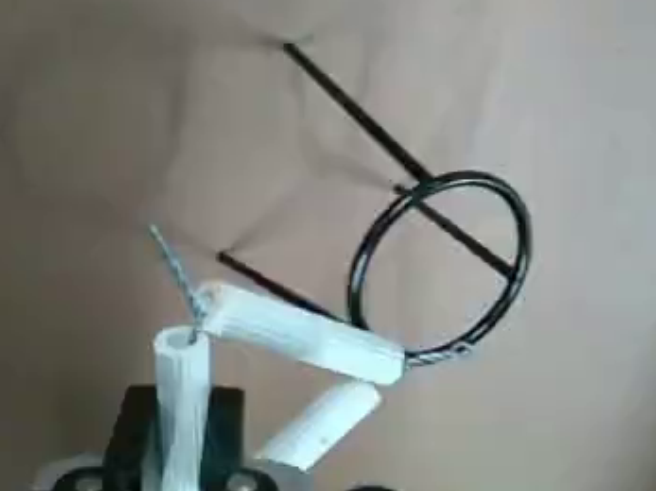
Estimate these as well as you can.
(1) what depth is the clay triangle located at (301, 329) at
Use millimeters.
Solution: 153mm
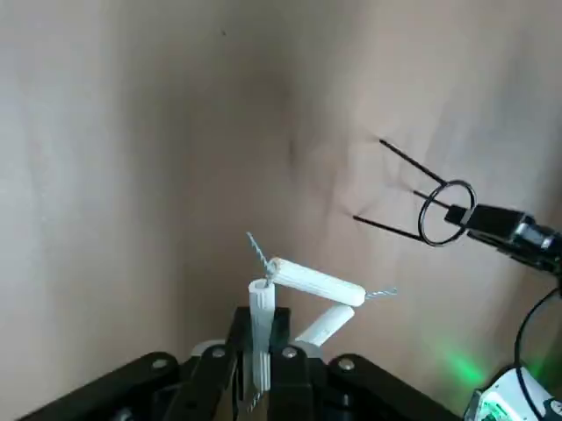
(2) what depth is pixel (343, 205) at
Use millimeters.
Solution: 487mm
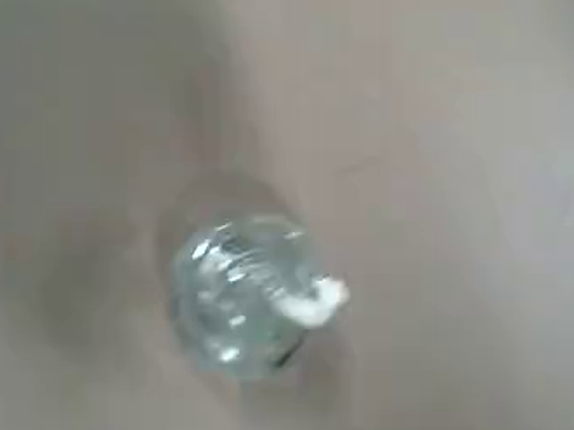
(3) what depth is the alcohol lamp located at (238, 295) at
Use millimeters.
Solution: 355mm
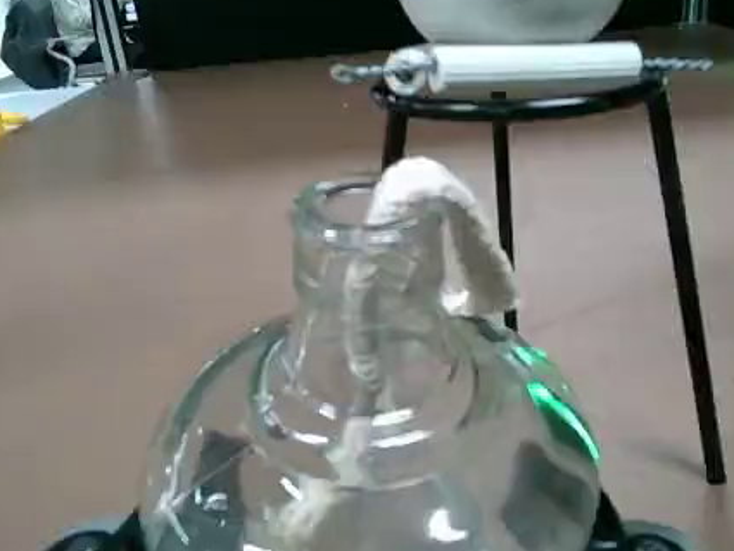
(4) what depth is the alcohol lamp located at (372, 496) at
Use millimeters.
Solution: 108mm
